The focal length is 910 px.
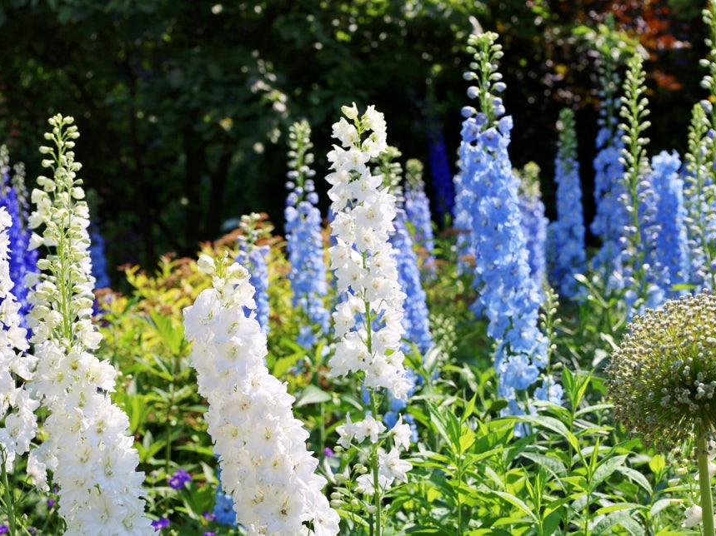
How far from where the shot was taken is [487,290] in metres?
3.77

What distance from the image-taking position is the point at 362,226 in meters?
2.52

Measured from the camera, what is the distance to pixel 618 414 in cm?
224

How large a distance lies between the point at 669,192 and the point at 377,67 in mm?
4205

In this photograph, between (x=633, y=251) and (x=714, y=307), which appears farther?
(x=633, y=251)

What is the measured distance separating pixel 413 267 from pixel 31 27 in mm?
4936

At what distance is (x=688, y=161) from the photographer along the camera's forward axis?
226 inches

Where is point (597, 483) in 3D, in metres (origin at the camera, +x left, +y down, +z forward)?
(-0.67, 0.61, 2.53)

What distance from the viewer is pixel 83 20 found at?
7.48 meters

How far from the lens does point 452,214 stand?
9.08 metres

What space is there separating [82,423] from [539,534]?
1.25 m

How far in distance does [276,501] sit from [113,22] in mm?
5877

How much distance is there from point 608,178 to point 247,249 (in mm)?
2441

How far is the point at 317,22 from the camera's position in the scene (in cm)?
750

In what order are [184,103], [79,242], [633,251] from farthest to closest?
[184,103], [633,251], [79,242]

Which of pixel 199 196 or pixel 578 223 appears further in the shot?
pixel 199 196

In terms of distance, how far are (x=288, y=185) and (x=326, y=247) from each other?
1.79 m

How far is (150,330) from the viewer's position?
4727 mm

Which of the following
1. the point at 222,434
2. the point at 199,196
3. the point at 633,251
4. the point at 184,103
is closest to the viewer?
the point at 222,434

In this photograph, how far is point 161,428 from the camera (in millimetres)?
4534

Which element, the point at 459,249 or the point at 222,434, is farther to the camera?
the point at 459,249

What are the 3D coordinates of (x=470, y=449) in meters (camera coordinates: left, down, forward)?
(-0.37, 0.60, 2.99)

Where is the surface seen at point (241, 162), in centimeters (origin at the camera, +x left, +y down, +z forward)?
(149, -135, 1160)
